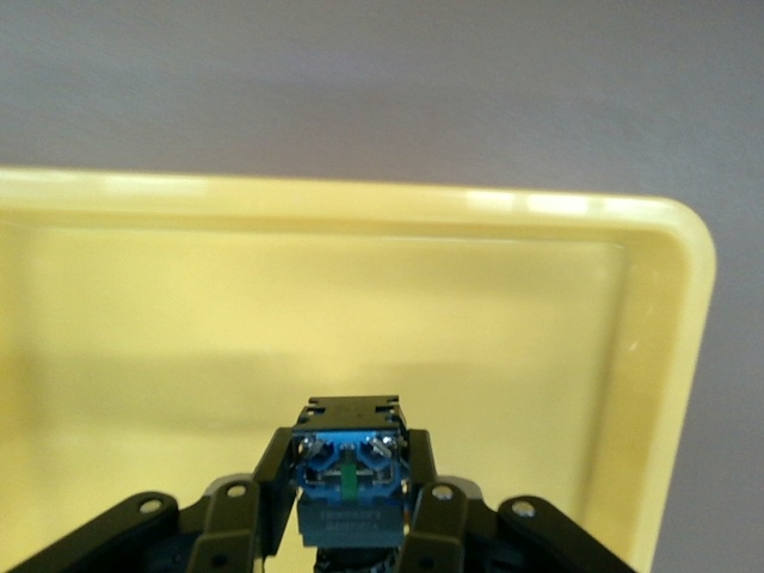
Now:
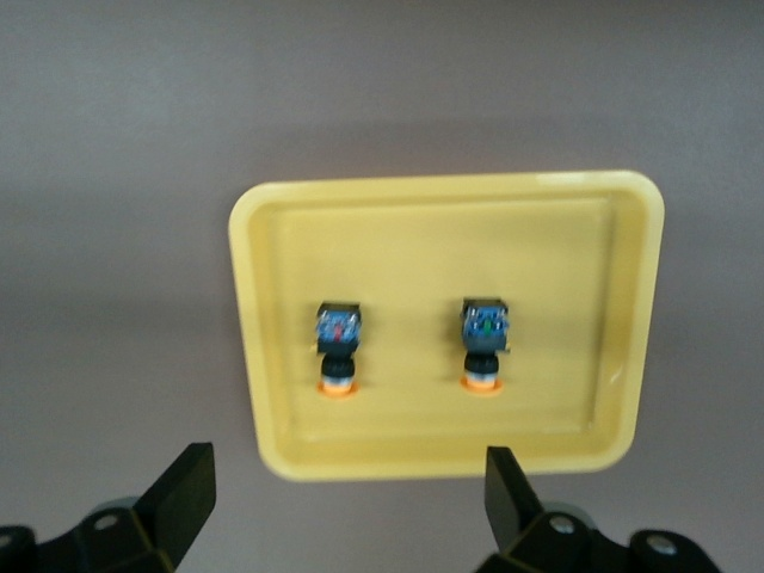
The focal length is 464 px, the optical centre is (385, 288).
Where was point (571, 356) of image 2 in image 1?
[548, 486]
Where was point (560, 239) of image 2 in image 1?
[543, 304]
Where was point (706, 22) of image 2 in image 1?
out of view
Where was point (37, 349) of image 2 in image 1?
out of view
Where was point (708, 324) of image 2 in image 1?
[743, 436]
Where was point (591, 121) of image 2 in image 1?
[602, 113]
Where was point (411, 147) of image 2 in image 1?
[296, 128]
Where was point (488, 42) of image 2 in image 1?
out of view
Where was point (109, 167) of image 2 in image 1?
out of view
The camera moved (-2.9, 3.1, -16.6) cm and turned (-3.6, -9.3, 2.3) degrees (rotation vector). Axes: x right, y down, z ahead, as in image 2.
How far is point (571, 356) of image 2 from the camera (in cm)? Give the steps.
Match in image 1: (548, 486)
Lens distortion: small
Without the rotation = (548, 486) rotated by (3.6, 9.3, -2.3) degrees = (641, 457)
Parallax in y = 457 - 356 = 101 px
Pixels from centre = 457 - 288 = 169 px
Depth = (focal length * move down - pixels from centre * move ahead) / parallax = (464 * 3.1 - 169 * (-16.6)) / 101 = (1438.4 - (-2805.4)) / 101 = 4243.8 / 101 = 42.0 cm
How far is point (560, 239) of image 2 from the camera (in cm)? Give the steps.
Match in image 1: (543, 304)
Lens distortion: small
Without the rotation = (543, 304) rotated by (3.6, 9.3, -2.3) degrees = (633, 266)
Parallax in x = 633 - 560 = 73 px
Pixels from centre = 633 - 385 = 248 px
Depth = (focal length * move right - pixels from centre * move ahead) / parallax = (464 * (-2.9) - 248 * (-16.6)) / 73 = (-1345.6 - (-4116.8)) / 73 = 2771.2 / 73 = 38.0 cm
